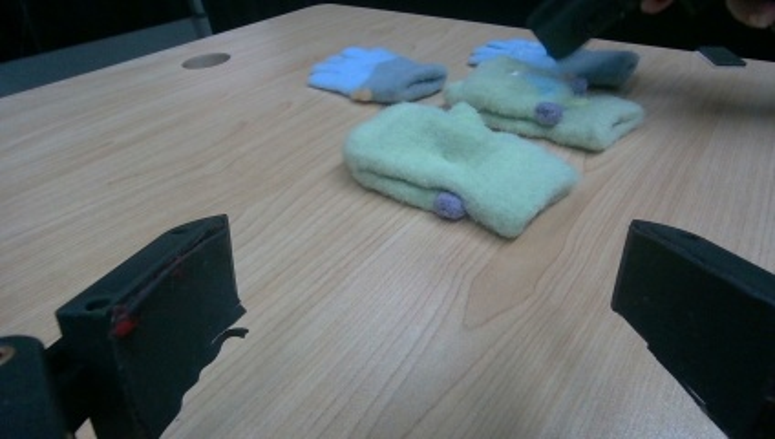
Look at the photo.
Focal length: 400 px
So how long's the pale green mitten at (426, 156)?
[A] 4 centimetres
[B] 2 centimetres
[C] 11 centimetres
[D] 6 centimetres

[C]

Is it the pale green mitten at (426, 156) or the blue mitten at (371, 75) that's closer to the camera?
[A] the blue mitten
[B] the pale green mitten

[B]

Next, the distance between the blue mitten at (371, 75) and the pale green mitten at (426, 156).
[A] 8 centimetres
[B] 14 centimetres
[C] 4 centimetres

[B]

